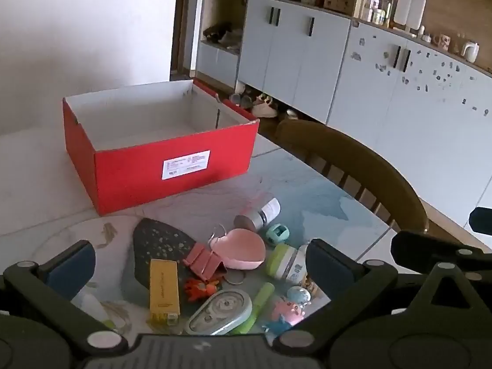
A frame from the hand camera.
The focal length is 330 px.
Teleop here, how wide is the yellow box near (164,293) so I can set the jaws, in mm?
That'd be about 29 mm.
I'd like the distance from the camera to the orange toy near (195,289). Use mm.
342 mm, roughly.
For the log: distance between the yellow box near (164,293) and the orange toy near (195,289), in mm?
Best guess: 41 mm.
